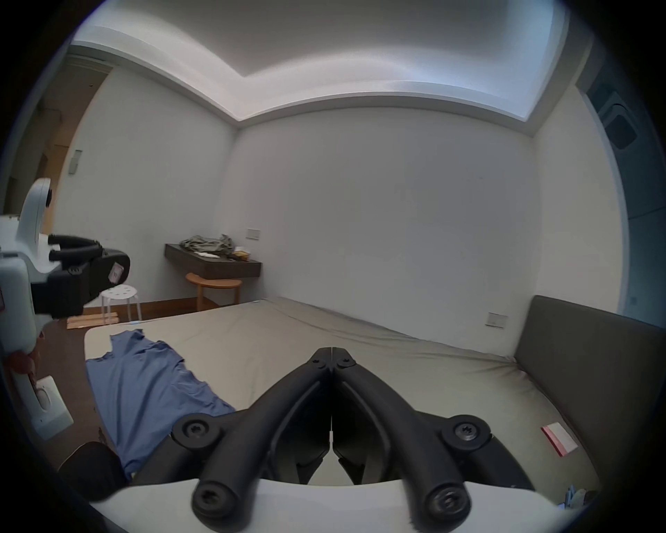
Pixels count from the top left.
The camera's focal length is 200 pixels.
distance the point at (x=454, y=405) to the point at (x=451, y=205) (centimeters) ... 124
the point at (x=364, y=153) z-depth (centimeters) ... 143
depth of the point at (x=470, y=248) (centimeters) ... 116
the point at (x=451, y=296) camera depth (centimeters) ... 121
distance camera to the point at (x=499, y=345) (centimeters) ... 104
